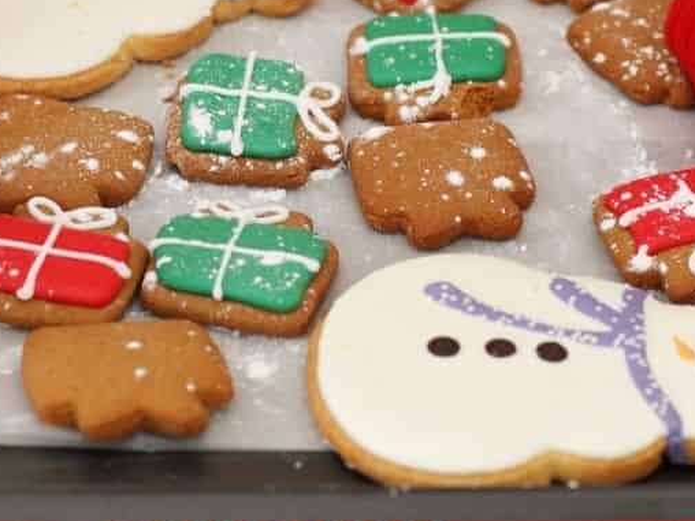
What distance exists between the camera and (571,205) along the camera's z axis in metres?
0.72

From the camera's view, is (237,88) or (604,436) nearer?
(604,436)

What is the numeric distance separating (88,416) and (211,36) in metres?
0.23

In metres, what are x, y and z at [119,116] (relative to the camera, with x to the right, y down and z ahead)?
(-0.08, -0.05, 0.73)

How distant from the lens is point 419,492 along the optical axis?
23.4 inches

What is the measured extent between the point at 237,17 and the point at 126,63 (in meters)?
0.06

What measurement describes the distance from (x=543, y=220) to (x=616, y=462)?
138 millimetres

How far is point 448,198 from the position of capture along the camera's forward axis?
688 millimetres

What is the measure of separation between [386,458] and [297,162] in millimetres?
158

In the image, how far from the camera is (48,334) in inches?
24.9

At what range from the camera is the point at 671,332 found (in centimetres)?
65

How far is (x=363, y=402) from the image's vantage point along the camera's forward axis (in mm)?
610

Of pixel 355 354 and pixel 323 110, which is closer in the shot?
pixel 355 354

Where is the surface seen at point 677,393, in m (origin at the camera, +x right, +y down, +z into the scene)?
(0.10, 0.04, 0.62)

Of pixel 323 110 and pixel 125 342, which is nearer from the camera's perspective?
pixel 125 342

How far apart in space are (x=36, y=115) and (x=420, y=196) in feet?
0.45

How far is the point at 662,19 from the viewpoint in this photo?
0.78 m

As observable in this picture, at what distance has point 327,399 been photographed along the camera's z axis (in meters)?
0.61

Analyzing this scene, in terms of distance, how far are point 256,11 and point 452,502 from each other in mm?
272

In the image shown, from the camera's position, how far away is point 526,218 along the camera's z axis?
28.3 inches

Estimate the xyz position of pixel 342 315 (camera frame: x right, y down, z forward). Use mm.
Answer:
(-2, 17, 648)
